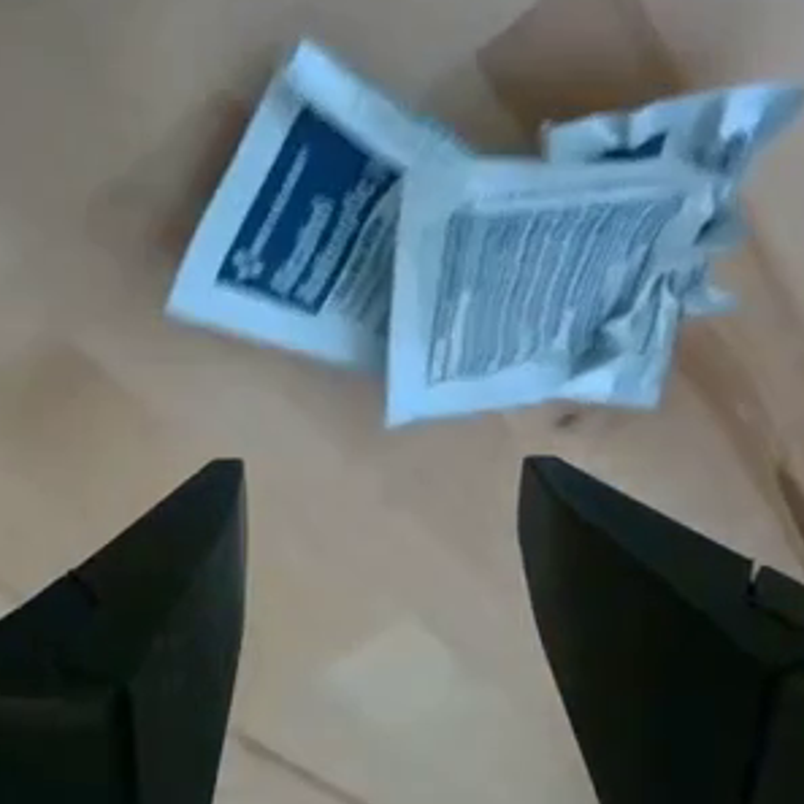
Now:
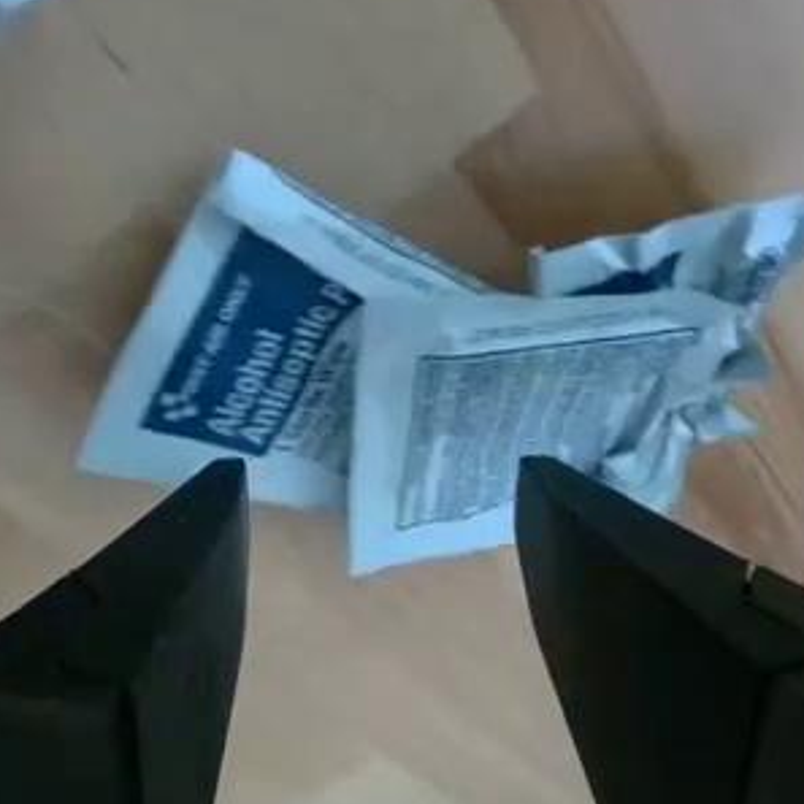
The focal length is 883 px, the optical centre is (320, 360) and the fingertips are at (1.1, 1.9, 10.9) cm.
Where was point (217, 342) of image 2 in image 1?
[281, 206]
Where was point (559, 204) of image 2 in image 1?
[561, 87]
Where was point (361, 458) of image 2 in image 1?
[398, 312]
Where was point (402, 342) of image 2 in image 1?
[433, 206]
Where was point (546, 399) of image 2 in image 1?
[554, 261]
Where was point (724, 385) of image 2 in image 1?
[703, 252]
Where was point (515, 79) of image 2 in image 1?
out of view
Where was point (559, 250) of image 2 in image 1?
[564, 125]
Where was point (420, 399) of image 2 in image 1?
[449, 257]
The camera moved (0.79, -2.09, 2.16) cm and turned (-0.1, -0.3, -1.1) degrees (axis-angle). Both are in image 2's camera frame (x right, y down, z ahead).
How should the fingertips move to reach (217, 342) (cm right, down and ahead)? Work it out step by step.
Same point in image 1: (281, 206)
Lens distortion: small
Without the rotation = (281, 206) rotated by (0.1, 0.3, 1.1) degrees = (289, 204)
Parallax in y = 204 - 342 = -138 px
Pixels from centre = 204 - 360 = -156 px
Depth = (focal length * move down - pixels from centre * move ahead) / parallax = (883 * (-2.09) - (-156) * 2.16) / (-138) = (-1845.47 - (-336.96)) / (-138) = -1508.51 / (-138) = 10.9 cm
Right of the camera = (x - centre x) * depth / focal length = (217 - 320) * 10.9 / 883 = -1.3 cm
Down from the camera = (y - centre y) * depth / focal length = (342 - 360) * 10.9 / 883 = -0.2 cm
From the fingertips = (right, down, depth) - fingertips = (-1.3, -0.2, 10.9) - (1.1, 1.9, 10.9) = (-2.4, -2.1, 0.0) cm
Between the fingers? no
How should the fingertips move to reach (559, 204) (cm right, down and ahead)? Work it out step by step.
Same point in image 1: (561, 87)
Lens distortion: small
Without the rotation = (561, 87) rotated by (0.1, 0.3, 1.1) degrees = (571, 90)
Parallax in y = 90 - 204 = -114 px
Pixels from centre = 90 - 360 = -270 px
Depth = (focal length * move down - pixels from centre * move ahead) / parallax = (883 * (-2.09) - (-270) * 2.16) / (-114) = (-1845.47 - (-583.2)) / (-114) = -1262.27 / (-114) = 11.1 cm
Right of the camera = (x - centre x) * depth / focal length = (559 - 320) * 11.1 / 883 = 3.0 cm
Down from the camera = (y - centre y) * depth / focal length = (204 - 360) * 11.1 / 883 = -2.0 cm
From the fingertips = (right, down, depth) - fingertips = (3.0, -2.0, 11.1) - (1.1, 1.9, 10.9) = (1.9, -3.9, 0.2) cm
Between the fingers? no
